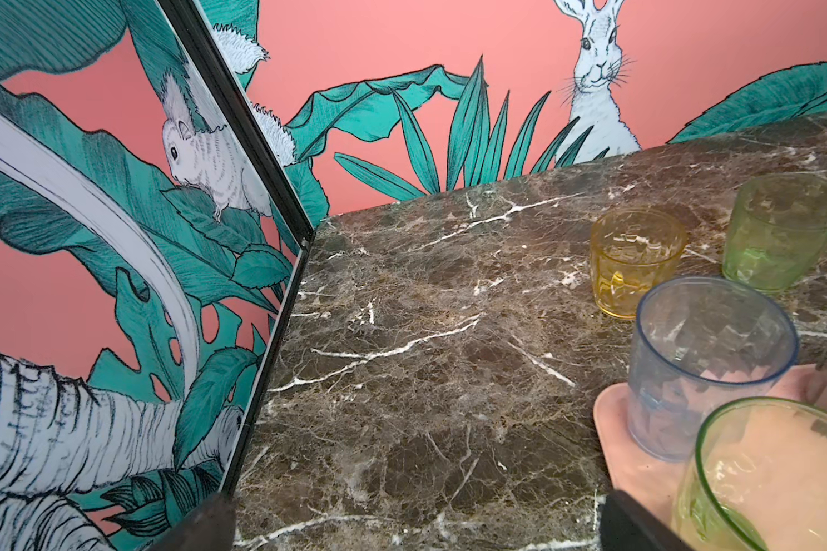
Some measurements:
### How much space is there between your fingertips and the yellow-green tumbler seen at (803, 494)?
approx. 0.266m

